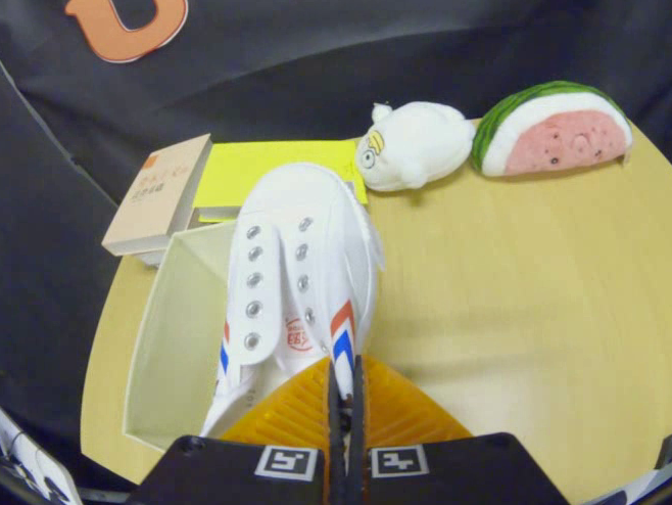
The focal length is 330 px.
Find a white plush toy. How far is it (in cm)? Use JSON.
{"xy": [413, 146], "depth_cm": 45.8}
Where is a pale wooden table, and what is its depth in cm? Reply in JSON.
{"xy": [564, 297], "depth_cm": 33.8}
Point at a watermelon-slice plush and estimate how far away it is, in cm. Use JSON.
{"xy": [552, 131], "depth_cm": 40.3}
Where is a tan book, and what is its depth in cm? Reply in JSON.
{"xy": [156, 197], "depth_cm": 49.1}
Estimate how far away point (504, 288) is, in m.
0.38
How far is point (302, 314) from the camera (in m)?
0.15
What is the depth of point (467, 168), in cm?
54.1
